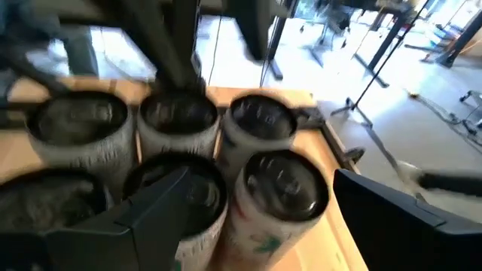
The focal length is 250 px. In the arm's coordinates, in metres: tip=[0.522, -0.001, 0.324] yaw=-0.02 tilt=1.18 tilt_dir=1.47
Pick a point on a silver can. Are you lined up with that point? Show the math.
Silver can: at (280, 198)
Where the gripper would land if lowered vertically: (249, 222)
Error right in the picture: about 0.017 m
Error up in the picture: about 0.010 m
Picture right, in the arm's axes = (cos(yaw), sin(yaw)) = (cos(-0.02), sin(-0.02)) = (1.000, -0.020)
Picture up, in the arm's axes = (-sin(yaw), cos(yaw)) = (0.020, 1.000)
Move = error right * picture right + error up * picture up = 0.017 * (1.000, -0.020) + 0.010 * (0.020, 1.000) = (0.017, 0.010) m
New position = tip + move = (0.522, -0.001) + (0.017, 0.010) = (0.539, 0.009) m
Length of the move = sqrt(0.017^2 + 0.010^2) = 0.01972 m
Lined up (within 0.02 m)? 0.01972 < 0.02, so yes
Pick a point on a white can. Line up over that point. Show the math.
White can: at (261, 234)
Where the gripper would land if lowered vertically: (249, 222)
Error right in the picture: about 0.009 m
Error up in the picture: about -0.003 m
Picture right, in the arm's axes = (cos(yaw), sin(yaw)) = (cos(-0.02), sin(-0.02)) = (1.000, -0.020)
Picture up, in the arm's axes = (-sin(yaw), cos(yaw)) = (0.020, 1.000)
Move = error right * picture right + error up * picture up = 0.009 * (1.000, -0.020) + (-0.003) * (0.020, 1.000) = (0.009, -0.003) m
New position = tip + move = (0.522, -0.001) + (0.009, -0.003) = (0.531, -0.004) m
Length of the move = sqrt(0.009^2 + (-0.003)^2) = 0.009 m
Lined up already (within 0.02 m)? 0.009 < 0.02, so yes
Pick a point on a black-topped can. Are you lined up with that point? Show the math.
Black-topped can: at (178, 117)
Where the gripper would land if lowered vertically: (249, 222)
Error right in the picture: about -0.052 m
Error up in the picture: about 0.062 m
Picture right, in the arm's axes = (cos(yaw), sin(yaw)) = (cos(-0.02), sin(-0.02)) = (1.000, -0.020)
Picture up, in the arm's axes = (-sin(yaw), cos(yaw)) = (0.020, 1.000)
Move = error right * picture right + error up * picture up = -0.052 * (1.000, -0.020) + 0.062 * (0.020, 1.000) = (-0.051, 0.063) m
New position = tip + move = (0.522, -0.001) + (-0.051, 0.063) = (0.471, 0.062) m
Length of the move = sqrt((-0.051)^2 + 0.063^2) = 0.081 m
Lined up (within 0.02 m)? 0.081 >= 0.02, so no
